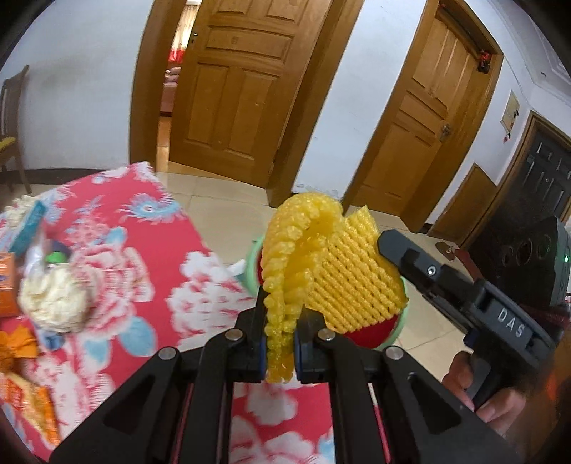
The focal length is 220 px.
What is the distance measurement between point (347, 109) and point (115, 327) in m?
1.250

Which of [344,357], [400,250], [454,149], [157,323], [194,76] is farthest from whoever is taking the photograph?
[454,149]

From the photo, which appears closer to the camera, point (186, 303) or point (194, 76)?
point (186, 303)

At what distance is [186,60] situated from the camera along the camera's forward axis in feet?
3.166

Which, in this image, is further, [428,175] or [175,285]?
[428,175]

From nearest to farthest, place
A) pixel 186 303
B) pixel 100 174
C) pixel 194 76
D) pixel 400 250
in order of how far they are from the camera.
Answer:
1. pixel 400 250
2. pixel 186 303
3. pixel 100 174
4. pixel 194 76

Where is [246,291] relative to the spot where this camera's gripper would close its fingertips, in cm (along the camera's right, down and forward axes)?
(-3.5, 2.1, 8.2)

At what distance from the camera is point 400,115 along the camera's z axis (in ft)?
4.035

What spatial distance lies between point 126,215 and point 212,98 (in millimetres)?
1265

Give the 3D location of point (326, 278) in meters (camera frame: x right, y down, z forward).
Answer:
(0.027, 0.026, 0.132)

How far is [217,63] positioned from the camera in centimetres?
99.2

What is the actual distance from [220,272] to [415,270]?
0.180 metres

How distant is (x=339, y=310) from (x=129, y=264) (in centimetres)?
20.3

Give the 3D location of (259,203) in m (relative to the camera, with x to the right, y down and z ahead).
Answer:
(-0.143, -0.202, 1.357)

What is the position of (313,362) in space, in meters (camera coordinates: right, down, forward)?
(0.011, 0.045, 0.068)

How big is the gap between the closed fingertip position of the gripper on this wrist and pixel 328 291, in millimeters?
29

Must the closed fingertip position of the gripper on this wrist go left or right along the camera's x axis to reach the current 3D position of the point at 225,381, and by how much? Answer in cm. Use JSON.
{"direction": "left", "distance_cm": 1.7}

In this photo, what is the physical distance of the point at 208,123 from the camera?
1.248 m

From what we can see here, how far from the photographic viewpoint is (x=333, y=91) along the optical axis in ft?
3.025

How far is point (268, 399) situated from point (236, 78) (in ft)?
4.729

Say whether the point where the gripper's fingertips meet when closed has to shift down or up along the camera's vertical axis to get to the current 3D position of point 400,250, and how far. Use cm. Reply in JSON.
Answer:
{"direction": "up", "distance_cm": 2.6}

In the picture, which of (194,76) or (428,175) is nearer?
(194,76)

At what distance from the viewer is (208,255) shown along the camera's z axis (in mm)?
231

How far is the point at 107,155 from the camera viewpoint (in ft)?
2.957

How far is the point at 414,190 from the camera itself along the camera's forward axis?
1740mm

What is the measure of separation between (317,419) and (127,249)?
0.250 m

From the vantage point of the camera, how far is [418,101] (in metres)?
1.147
